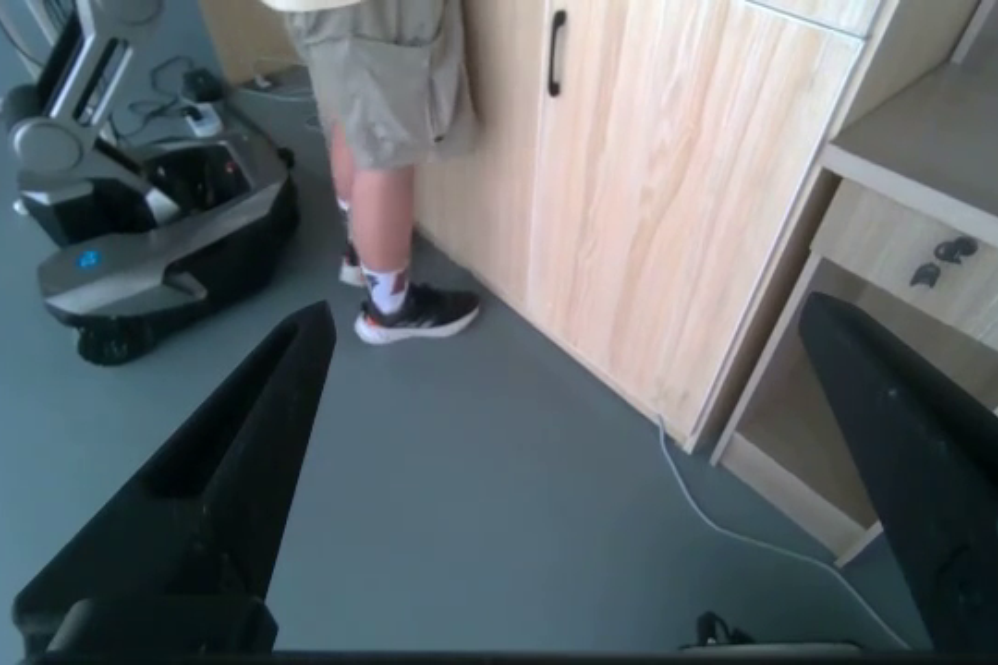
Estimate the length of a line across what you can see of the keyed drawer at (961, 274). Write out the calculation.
True size ≈ 9.9 cm
Opposite edges: (940, 320), (978, 240)
Size in the image = sqrt((978 - 940)^2 + (320 - 240)^2) = 89 px
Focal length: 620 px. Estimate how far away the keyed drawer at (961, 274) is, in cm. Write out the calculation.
Depth = focal length * true size / size in the image = 620 * 9.9 / 89 = 69.0 cm
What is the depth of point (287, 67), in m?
1.897
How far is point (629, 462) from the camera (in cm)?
112.2
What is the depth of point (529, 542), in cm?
102.4
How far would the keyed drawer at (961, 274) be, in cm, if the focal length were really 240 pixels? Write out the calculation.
Depth = focal length * true size / size in the image = 240 * 9.9 / 89 = 26.7 cm
